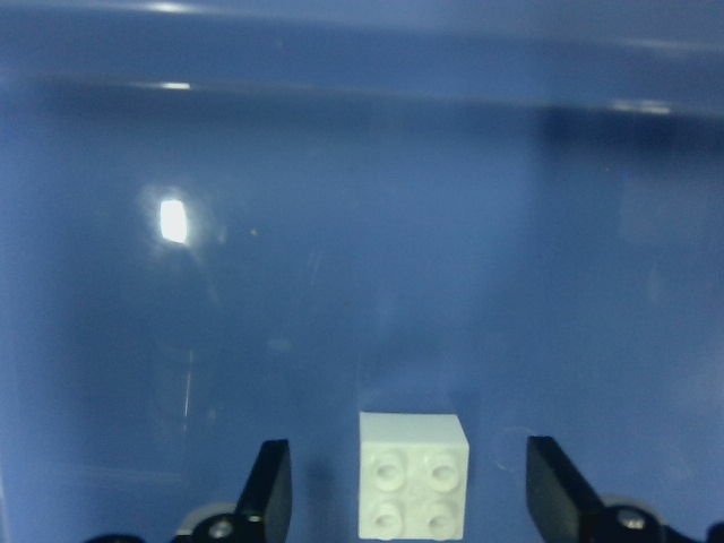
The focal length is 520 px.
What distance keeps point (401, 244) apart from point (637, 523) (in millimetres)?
93

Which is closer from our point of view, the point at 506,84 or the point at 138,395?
the point at 506,84

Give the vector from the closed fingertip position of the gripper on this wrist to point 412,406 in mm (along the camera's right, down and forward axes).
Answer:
(3, -14, 12)

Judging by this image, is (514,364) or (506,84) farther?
(514,364)

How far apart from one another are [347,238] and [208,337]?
2.14 inches

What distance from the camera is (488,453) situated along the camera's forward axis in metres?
0.176

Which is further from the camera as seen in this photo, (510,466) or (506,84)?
(510,466)

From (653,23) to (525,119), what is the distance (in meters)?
0.039

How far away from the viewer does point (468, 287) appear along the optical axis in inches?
6.49

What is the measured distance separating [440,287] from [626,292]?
59 millimetres

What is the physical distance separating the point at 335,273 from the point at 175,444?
0.078 meters

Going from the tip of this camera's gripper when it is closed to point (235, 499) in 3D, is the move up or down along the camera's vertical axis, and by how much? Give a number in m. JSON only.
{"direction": "down", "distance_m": 0.019}

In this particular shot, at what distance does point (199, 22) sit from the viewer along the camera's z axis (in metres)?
0.133

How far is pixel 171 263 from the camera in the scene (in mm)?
161

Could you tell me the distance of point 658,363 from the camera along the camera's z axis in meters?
0.171

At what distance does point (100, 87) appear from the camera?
0.491 ft

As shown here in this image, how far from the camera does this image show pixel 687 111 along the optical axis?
15.2cm

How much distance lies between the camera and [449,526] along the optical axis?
0.158 m

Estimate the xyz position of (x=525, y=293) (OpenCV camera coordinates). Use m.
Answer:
(0.051, 0.006, 0.166)

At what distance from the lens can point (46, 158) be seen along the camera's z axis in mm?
154

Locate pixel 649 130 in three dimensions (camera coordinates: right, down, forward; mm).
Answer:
(84, -42, 155)

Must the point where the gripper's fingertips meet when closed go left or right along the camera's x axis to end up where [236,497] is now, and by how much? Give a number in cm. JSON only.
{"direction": "left", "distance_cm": 5.6}

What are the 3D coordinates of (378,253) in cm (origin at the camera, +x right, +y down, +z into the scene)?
(0.4, -0.6, 16.2)

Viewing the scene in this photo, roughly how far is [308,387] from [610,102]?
125mm

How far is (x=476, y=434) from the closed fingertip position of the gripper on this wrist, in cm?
2.9
